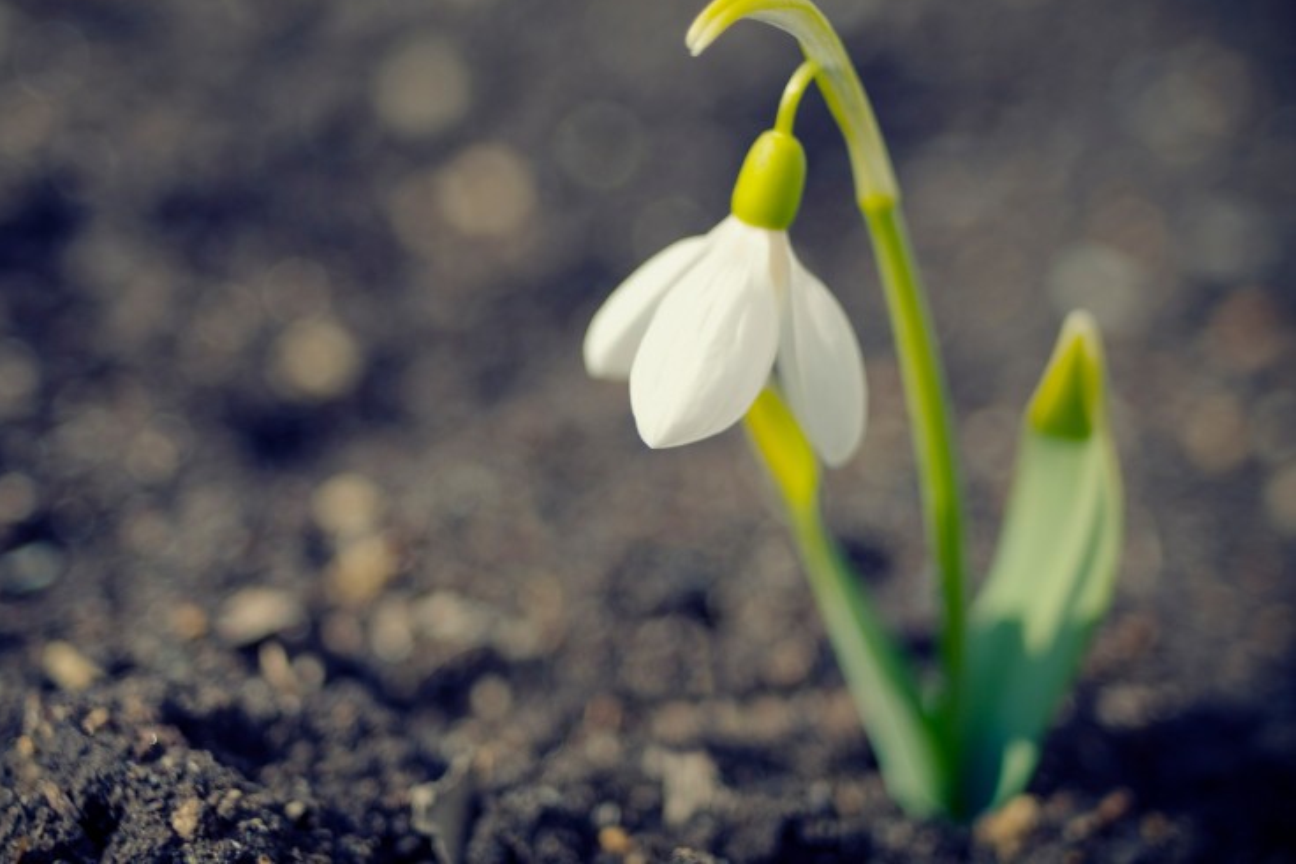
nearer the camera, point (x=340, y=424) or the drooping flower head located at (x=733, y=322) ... the drooping flower head located at (x=733, y=322)
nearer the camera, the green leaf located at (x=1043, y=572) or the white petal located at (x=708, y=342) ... the white petal
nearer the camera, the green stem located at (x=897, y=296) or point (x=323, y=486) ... the green stem located at (x=897, y=296)
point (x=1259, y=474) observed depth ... 25.4 cm
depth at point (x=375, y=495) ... 23.9 cm
